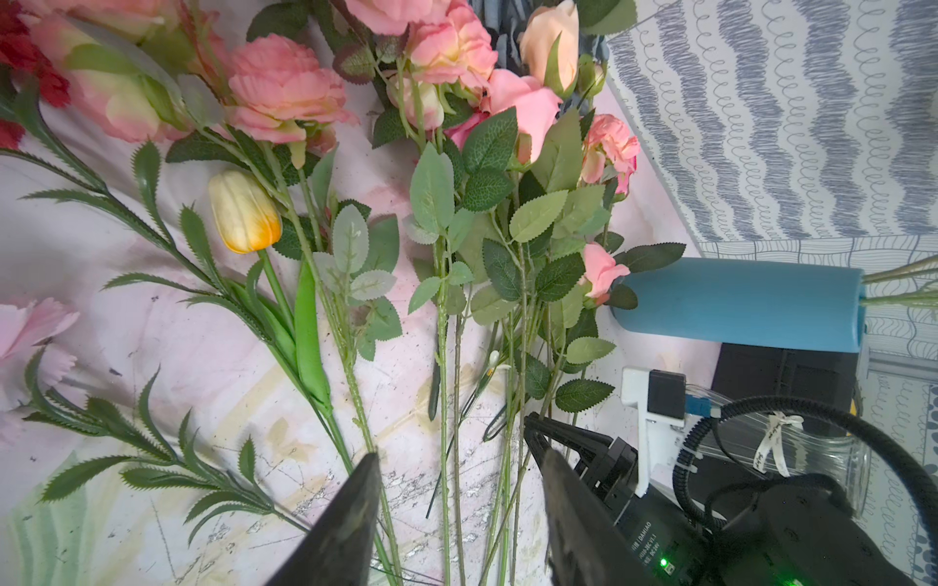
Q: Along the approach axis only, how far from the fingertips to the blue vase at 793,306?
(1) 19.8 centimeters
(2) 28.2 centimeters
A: (1) 19.8 centimeters
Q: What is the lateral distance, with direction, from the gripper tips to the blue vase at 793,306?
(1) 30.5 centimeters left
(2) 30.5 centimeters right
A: (2) 30.5 centimeters right
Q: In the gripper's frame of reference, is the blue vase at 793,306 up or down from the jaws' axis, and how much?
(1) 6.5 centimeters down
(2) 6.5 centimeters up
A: (1) 6.5 centimeters down
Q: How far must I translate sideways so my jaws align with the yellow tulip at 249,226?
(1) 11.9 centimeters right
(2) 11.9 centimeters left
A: (2) 11.9 centimeters left
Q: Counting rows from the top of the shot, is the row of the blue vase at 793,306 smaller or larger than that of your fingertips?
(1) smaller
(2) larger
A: (1) smaller
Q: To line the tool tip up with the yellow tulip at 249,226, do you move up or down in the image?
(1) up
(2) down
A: (1) up
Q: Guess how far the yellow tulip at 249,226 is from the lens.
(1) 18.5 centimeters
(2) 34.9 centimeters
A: (1) 18.5 centimeters
